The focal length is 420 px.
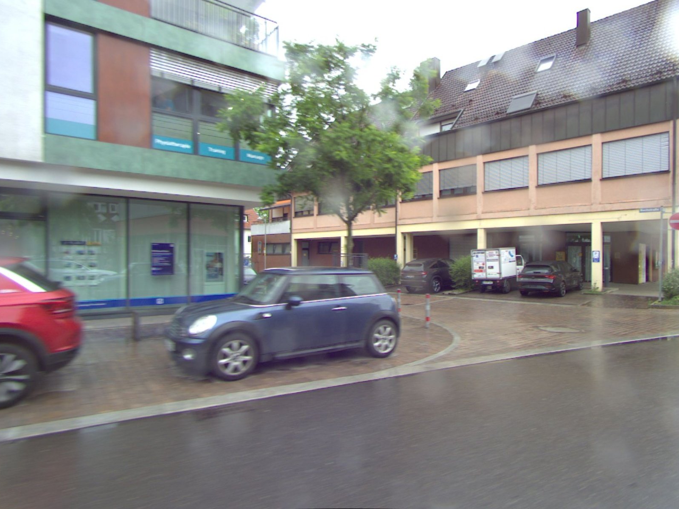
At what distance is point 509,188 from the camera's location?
68.7ft

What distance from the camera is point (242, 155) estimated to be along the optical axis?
37.6 feet

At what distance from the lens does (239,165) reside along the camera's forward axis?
11120mm

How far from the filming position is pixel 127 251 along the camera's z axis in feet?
37.0

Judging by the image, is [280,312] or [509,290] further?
[509,290]

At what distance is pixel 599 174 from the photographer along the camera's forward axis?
18119 millimetres

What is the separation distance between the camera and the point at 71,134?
361 inches

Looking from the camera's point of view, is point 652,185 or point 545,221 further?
point 545,221

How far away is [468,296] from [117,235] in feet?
44.3

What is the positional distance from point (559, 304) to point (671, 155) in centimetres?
782

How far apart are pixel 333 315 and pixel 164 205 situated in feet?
25.1

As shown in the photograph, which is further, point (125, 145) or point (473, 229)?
point (473, 229)

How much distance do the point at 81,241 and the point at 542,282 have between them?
1625cm

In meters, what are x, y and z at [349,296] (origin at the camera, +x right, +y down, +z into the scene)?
(0.16, 0.62, 6.41)

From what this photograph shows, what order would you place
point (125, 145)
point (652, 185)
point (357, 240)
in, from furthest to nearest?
point (357, 240) → point (652, 185) → point (125, 145)

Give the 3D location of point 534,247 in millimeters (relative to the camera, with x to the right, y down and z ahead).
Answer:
(13195, -437, 27860)

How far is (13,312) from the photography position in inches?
175

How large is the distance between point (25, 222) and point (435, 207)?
62.9ft

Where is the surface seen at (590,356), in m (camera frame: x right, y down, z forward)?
(11.08, 4.33, 18.11)

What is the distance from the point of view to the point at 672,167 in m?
16.2

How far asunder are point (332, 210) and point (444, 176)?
15.2 meters

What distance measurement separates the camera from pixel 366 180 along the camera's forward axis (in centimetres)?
943

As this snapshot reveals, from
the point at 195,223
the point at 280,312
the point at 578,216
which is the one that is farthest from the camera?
the point at 578,216
